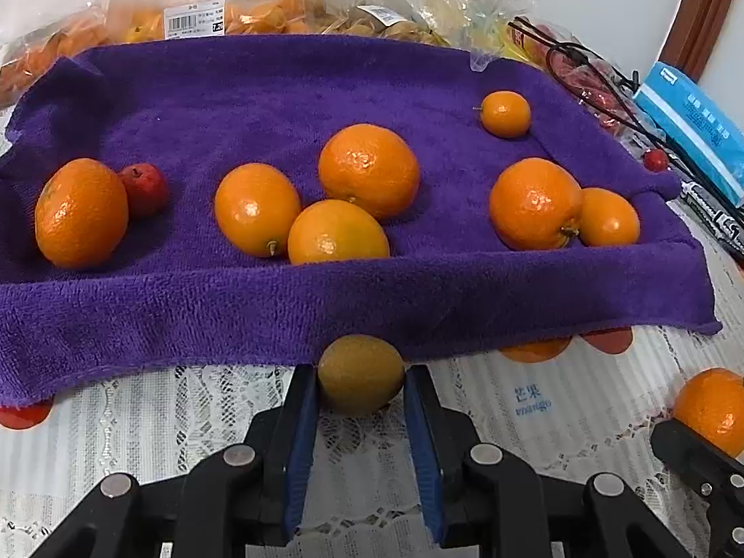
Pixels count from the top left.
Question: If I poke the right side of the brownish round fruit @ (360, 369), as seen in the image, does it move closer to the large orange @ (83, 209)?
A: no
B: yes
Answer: B

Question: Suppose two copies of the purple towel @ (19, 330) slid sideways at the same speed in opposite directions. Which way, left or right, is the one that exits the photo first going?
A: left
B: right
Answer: A

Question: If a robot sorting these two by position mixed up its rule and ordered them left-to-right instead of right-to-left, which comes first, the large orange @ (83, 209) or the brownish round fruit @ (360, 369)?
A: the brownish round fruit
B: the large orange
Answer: B

